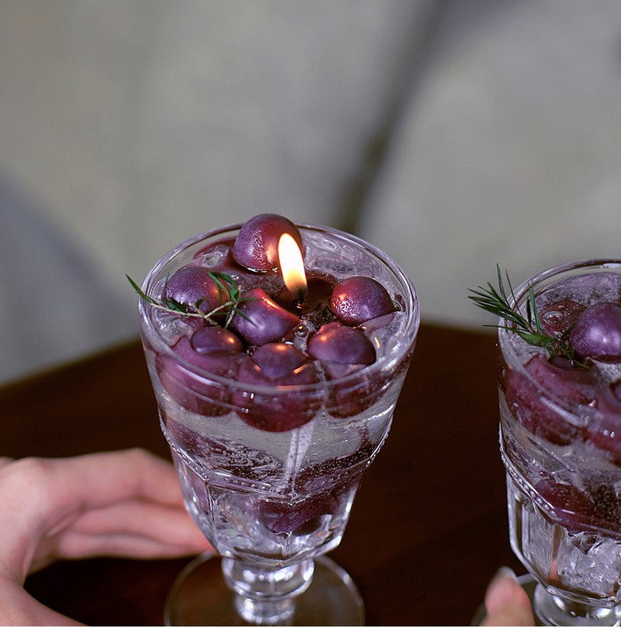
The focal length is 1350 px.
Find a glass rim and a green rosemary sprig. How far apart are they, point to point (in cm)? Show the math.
Glass rim: pixel (280, 389), depth ≈ 38.8 cm
Green rosemary sprig: pixel (194, 310), depth ≈ 41.3 cm
Difference across the image ≈ 3.5 cm
Depth difference = 41.3 − 38.8 = 2.5 cm
Distance = √(difference across the image² + depth difference²) = √(3.5² + 2.5²) = 4.3 cm
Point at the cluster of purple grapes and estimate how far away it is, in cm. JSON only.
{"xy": [271, 337], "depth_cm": 40.2}
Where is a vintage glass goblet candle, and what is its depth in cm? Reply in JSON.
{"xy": [275, 406], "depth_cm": 39.1}
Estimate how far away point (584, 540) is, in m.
0.427
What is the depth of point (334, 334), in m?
0.399
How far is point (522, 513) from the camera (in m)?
0.451
